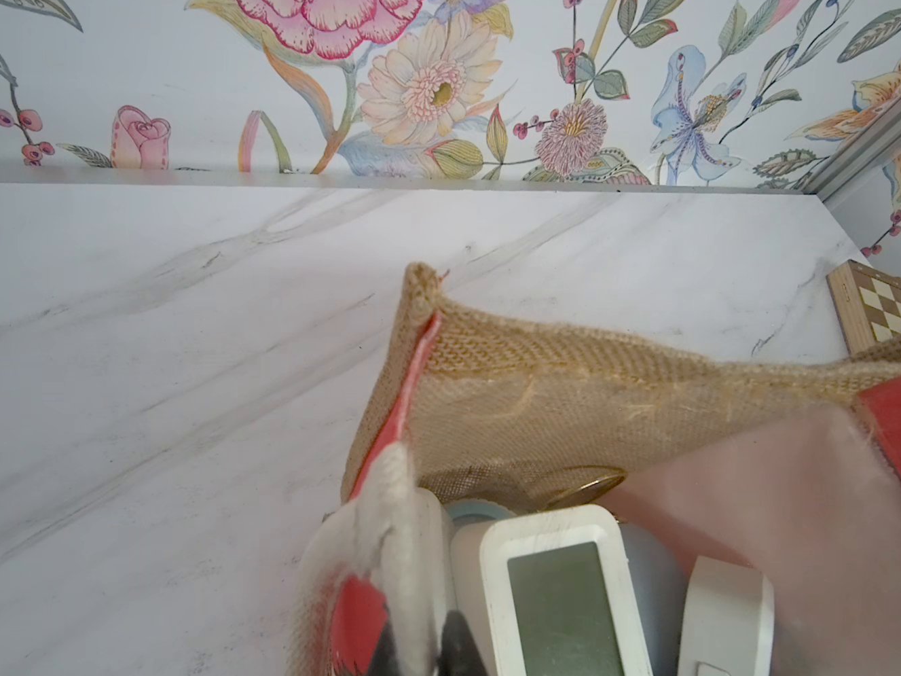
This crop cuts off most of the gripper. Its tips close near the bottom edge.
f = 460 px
* **finger-to-white digital alarm clock gap:** 4.2 inches.
